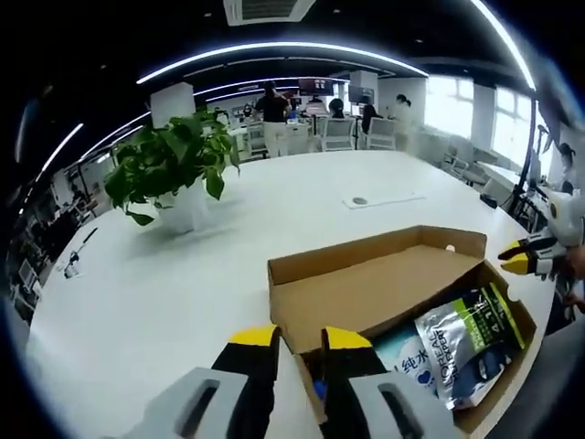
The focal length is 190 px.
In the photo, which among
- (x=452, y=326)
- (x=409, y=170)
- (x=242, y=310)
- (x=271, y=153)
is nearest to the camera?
(x=452, y=326)

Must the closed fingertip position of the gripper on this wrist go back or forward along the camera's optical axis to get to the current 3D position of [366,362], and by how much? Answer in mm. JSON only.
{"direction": "back", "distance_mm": 59}

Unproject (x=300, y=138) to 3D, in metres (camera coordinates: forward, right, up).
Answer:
(2.688, -0.020, 1.547)

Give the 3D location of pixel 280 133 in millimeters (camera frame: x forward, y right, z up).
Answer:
(2400, -300, 1482)

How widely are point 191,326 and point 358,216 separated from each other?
1.373 ft

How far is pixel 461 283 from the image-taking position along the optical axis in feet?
0.610

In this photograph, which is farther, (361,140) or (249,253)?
(361,140)

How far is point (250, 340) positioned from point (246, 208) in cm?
46.6

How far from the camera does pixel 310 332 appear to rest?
15.9cm

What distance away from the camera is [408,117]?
8.073 feet

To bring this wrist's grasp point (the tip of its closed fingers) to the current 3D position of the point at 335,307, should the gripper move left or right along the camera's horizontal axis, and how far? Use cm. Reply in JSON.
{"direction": "right", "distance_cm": 3.8}

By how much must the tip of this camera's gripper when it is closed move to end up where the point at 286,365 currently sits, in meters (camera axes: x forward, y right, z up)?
(0.076, -0.016, -0.105)

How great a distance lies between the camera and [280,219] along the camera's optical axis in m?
0.455

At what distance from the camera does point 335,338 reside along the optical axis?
3.47 inches

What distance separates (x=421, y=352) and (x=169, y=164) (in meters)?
0.486

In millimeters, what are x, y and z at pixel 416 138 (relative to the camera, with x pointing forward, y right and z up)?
(3011, 2329, 2036)

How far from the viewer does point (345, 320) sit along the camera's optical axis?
0.166 meters

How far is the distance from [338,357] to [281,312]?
139 millimetres

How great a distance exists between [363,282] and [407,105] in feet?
11.745

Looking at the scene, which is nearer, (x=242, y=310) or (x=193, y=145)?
(x=242, y=310)

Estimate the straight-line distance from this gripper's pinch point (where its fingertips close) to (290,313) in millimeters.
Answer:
80

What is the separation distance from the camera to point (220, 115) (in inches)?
160.81

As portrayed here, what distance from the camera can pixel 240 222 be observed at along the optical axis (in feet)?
1.498

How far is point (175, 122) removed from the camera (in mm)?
269

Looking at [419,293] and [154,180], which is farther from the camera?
[154,180]

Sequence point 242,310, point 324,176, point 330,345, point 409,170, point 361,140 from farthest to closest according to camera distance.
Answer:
point 361,140 > point 409,170 > point 324,176 > point 242,310 > point 330,345

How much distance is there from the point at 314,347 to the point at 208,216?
1.547 feet
